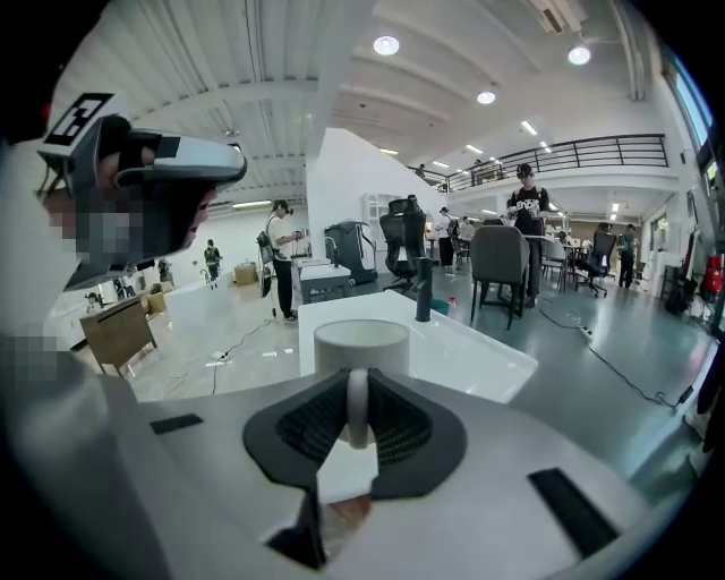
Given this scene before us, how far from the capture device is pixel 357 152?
3.206m

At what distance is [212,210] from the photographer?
4.094 metres

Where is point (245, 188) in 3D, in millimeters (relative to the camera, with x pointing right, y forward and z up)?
(-3203, 3733, 2710)

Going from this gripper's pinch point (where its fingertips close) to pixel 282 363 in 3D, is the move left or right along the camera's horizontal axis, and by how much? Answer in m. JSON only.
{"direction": "left", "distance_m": 0.738}

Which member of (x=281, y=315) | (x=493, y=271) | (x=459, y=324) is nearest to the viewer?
(x=459, y=324)

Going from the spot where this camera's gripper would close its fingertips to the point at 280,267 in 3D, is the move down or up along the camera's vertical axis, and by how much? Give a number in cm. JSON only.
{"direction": "up", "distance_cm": 30.6}

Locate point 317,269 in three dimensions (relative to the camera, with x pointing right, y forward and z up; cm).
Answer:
(-45.5, 169.6, 18.9)

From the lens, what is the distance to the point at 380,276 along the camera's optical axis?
3.340 m

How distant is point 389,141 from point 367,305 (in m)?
8.320

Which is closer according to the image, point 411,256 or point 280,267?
point 411,256

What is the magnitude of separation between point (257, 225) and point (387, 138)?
621.1cm

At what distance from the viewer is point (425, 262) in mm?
414

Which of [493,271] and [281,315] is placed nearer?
[493,271]

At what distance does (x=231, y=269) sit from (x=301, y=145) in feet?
14.884

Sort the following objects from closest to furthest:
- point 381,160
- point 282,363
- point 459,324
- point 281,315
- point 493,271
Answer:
point 459,324
point 493,271
point 282,363
point 281,315
point 381,160

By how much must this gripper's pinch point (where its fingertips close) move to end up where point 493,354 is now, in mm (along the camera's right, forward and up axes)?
(275, 179, -83)

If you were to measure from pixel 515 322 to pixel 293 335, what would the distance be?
7.626 feet

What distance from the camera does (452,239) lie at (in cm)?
389.8

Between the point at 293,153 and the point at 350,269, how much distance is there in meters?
2.526

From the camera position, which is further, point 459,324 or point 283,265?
point 283,265

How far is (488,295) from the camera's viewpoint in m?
1.822

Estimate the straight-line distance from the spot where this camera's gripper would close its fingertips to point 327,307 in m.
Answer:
0.540

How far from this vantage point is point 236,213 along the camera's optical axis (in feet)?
14.835

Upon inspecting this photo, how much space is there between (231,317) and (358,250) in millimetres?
2375

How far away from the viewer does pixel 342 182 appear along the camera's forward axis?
124.49 inches

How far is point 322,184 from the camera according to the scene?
9.521 feet

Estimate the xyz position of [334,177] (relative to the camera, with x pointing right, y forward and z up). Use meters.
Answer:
(-0.554, 3.038, 2.207)
